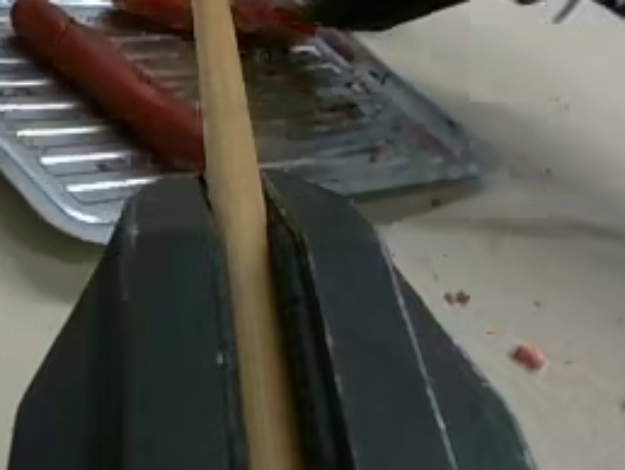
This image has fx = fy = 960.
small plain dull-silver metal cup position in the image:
not in the image
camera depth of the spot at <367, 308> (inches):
2.9
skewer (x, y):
<233, 190>
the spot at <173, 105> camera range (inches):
11.1
